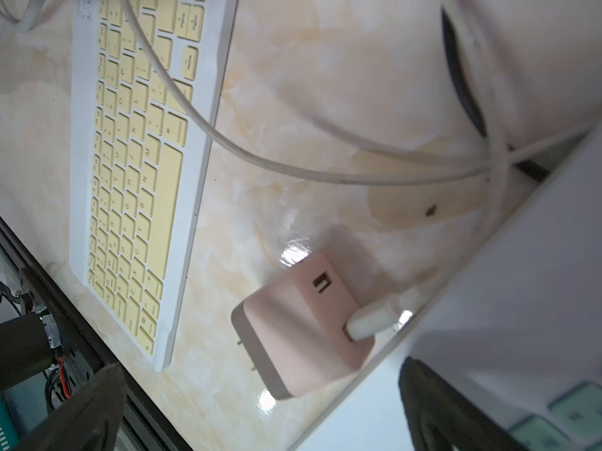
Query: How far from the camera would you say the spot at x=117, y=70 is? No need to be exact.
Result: Somewhere near 17 cm.
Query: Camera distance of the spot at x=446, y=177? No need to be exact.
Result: 10 cm, roughly.
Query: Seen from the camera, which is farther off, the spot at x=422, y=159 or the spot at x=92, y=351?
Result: The spot at x=92, y=351 lies farther out.
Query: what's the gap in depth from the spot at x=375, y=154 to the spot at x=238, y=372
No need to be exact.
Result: by 6 cm
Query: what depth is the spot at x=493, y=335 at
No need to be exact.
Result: Estimated at 10 cm.
